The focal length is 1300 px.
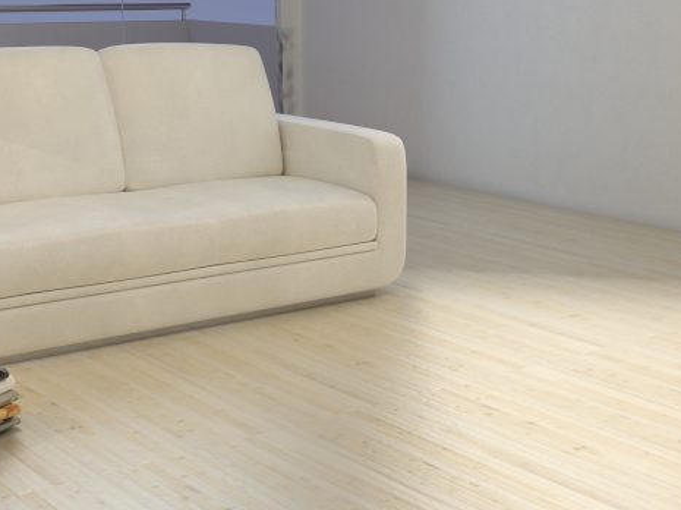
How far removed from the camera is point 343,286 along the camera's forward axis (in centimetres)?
451

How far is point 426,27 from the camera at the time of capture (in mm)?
7006

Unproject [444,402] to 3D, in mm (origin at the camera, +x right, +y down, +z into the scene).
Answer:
(281, 397, 3480)

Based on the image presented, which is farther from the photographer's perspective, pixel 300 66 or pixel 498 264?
pixel 300 66

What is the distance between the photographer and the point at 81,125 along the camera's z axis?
448cm

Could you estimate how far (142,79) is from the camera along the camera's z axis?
465cm

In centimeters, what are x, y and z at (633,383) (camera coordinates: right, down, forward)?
(83, 36, 362)

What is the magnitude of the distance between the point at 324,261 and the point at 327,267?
3cm

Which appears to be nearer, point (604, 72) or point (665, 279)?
point (665, 279)

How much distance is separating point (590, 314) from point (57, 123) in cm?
189

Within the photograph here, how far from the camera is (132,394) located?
3.58m

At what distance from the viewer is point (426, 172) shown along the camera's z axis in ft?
23.5

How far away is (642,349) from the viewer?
395cm

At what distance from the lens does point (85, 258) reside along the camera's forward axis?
154 inches

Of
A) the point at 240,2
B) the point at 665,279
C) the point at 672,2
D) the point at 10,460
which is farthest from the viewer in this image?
the point at 240,2

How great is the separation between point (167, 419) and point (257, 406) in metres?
0.24

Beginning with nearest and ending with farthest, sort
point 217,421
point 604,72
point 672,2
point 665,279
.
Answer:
1. point 217,421
2. point 665,279
3. point 672,2
4. point 604,72

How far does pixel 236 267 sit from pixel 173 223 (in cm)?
27

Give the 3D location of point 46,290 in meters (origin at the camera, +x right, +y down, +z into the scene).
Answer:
(-0.86, 0.11, 3.89)

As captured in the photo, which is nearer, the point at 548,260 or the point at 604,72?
the point at 548,260

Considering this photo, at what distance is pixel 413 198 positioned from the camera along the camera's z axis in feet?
21.7

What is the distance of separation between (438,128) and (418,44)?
465 mm

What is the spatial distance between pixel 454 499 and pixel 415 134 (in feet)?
14.9
